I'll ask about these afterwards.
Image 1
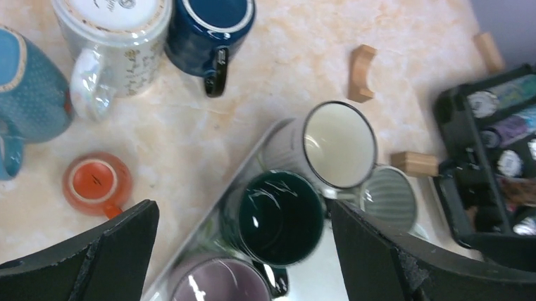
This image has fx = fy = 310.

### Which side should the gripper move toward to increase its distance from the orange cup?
Right.

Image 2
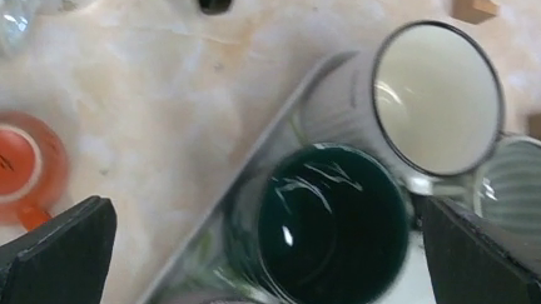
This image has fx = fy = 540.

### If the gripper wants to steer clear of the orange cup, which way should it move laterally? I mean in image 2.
Right.

